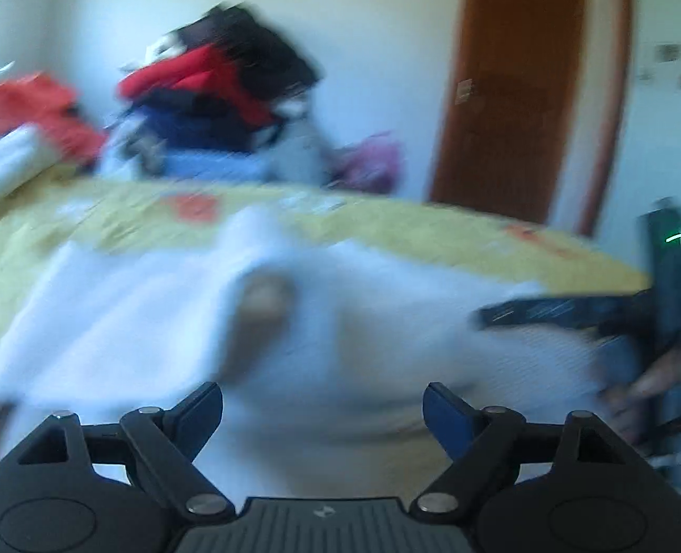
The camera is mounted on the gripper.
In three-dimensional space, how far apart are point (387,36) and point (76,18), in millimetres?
It's about 1997mm.
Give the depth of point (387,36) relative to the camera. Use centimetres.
I'd say 190.8cm.
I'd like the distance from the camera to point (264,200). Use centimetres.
Point (264,200) sits about 55.4cm away.
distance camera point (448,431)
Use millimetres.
It's 111mm away.
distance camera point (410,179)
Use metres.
Around 2.252m.
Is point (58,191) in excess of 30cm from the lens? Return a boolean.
true
